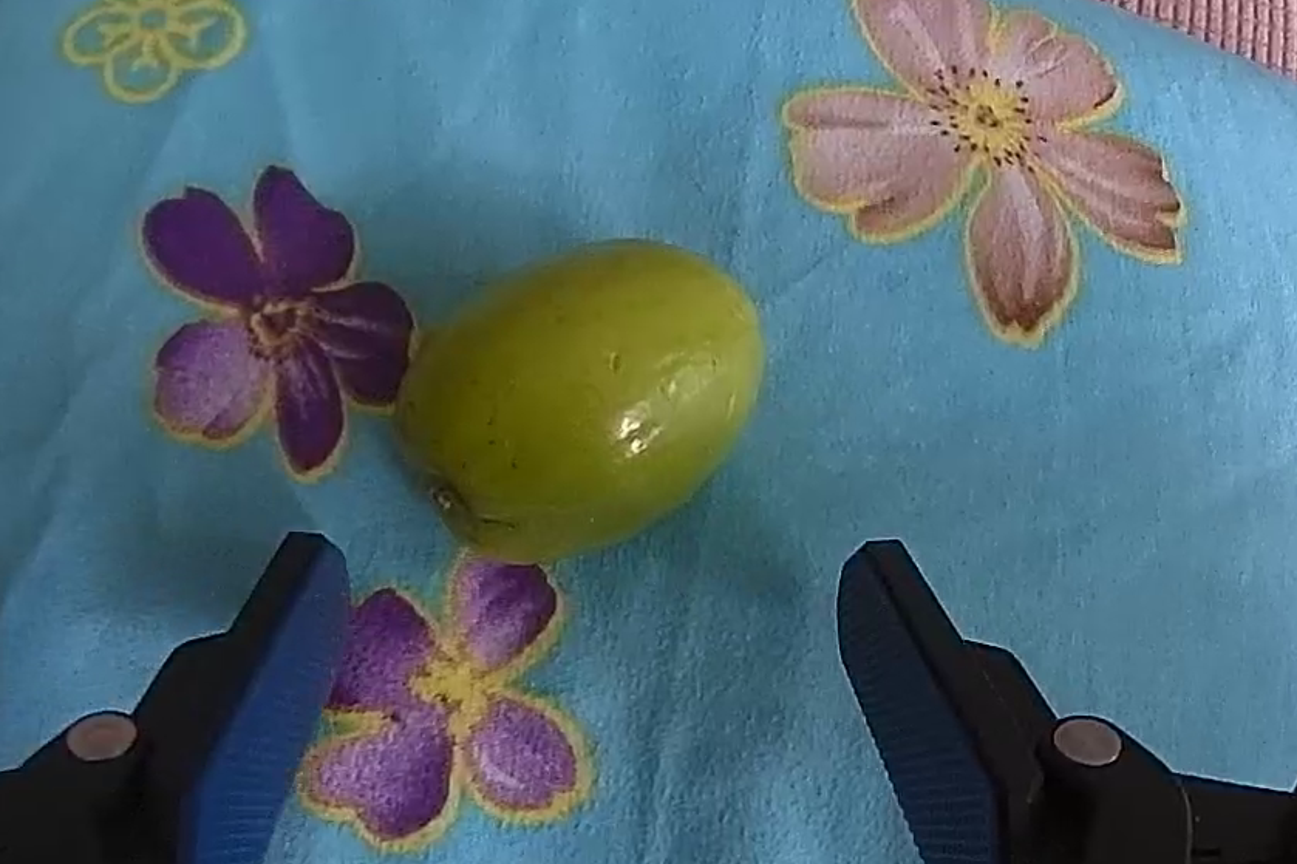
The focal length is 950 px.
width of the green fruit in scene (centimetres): 4.7
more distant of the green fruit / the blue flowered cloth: blue flowered cloth
